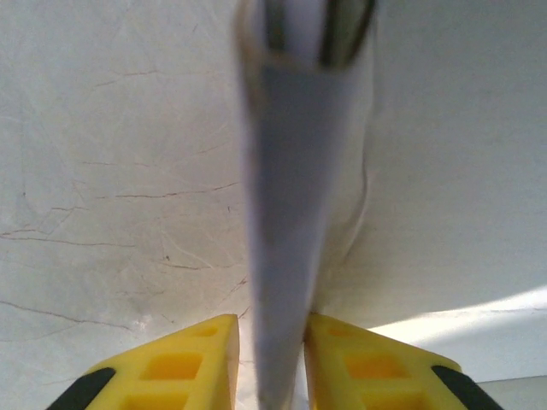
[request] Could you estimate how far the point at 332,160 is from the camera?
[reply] 10 centimetres
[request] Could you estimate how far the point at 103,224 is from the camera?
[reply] 10 centimetres
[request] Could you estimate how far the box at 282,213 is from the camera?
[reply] 10 centimetres
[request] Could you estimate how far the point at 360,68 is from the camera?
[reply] 10 centimetres
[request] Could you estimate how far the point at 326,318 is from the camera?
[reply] 9 centimetres
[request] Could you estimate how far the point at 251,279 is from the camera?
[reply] 11 centimetres
